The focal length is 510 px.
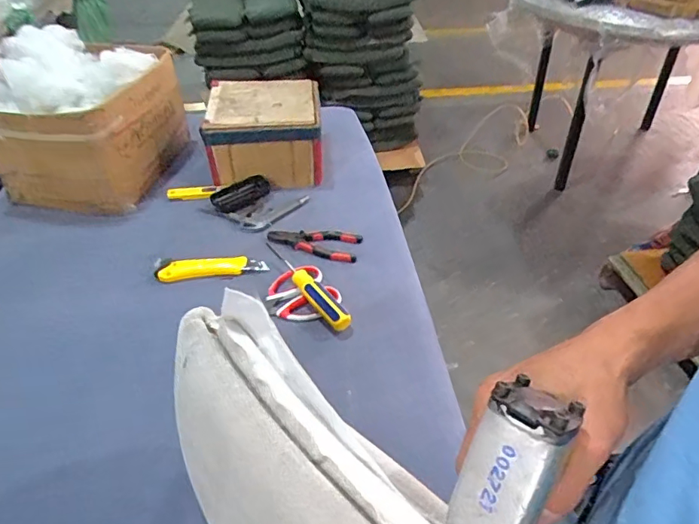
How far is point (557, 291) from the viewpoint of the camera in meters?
1.797

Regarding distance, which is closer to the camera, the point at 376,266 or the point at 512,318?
the point at 376,266

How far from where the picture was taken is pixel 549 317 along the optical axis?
5.570 feet

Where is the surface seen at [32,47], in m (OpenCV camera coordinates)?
(-0.572, -0.387, 0.915)

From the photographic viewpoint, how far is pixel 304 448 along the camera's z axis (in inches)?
14.19

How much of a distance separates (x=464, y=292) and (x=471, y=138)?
105.4 cm

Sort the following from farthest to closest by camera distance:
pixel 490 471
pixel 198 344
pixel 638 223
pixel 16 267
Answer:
pixel 638 223, pixel 16 267, pixel 198 344, pixel 490 471

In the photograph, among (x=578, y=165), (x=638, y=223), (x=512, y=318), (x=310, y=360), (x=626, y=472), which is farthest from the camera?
(x=578, y=165)

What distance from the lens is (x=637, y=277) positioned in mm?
1728

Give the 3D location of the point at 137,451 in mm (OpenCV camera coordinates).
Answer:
(-234, 209, 559)

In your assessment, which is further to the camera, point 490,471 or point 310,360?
point 310,360

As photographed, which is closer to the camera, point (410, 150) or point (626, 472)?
point (626, 472)

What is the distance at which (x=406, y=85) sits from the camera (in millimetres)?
2240

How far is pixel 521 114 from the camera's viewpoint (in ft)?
8.787

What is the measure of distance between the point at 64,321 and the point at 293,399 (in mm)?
486

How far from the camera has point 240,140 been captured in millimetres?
917

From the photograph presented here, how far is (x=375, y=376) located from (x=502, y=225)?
163.4 cm

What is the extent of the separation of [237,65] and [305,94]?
1.360 metres

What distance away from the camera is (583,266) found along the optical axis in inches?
73.77

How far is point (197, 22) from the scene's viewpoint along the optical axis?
2.008m

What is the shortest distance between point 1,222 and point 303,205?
54.8 cm

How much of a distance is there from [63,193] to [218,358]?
649 millimetres

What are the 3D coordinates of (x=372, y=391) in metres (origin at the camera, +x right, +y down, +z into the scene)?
(0.029, 0.161, 0.633)
